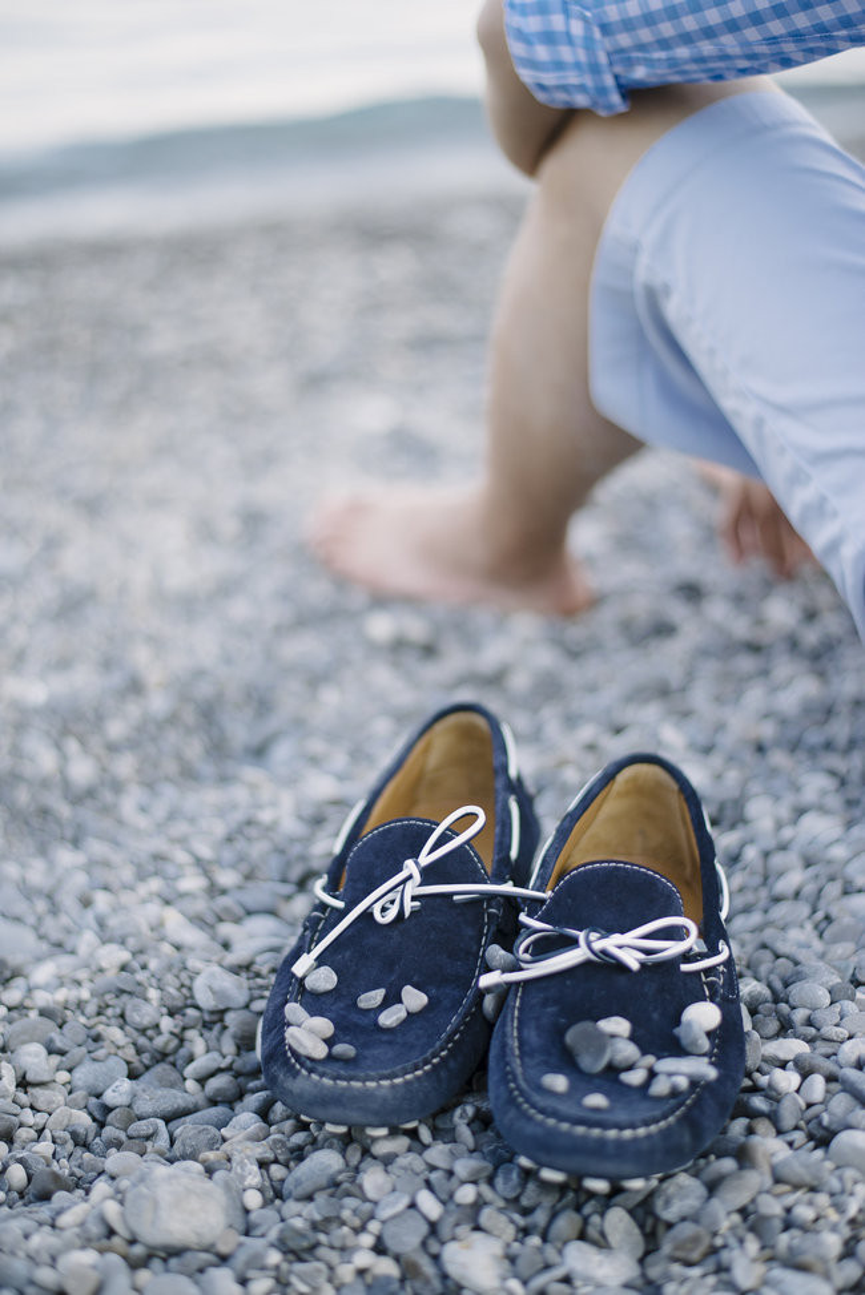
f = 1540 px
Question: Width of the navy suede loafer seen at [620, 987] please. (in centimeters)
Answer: 10.8 centimetres

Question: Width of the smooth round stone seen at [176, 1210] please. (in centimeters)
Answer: 4.3 centimetres

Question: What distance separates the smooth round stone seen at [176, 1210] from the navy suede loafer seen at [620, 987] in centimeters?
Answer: 20.5 centimetres

